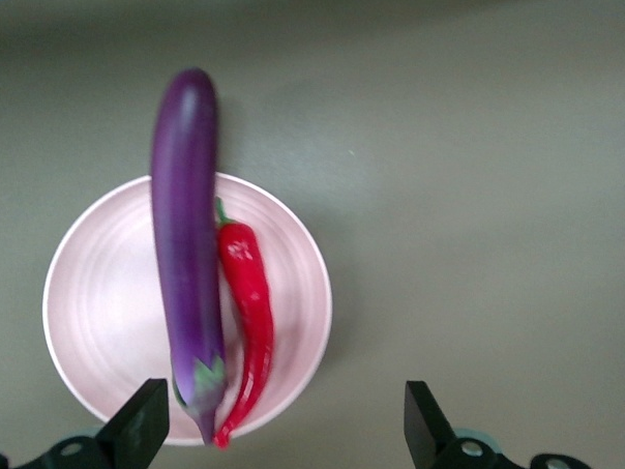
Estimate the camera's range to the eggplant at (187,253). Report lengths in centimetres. 26.0 cm
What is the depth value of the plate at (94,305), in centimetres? 28.6 cm
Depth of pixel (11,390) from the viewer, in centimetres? 28.9 cm
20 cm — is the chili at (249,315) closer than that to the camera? no
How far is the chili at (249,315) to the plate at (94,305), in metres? 0.111 m
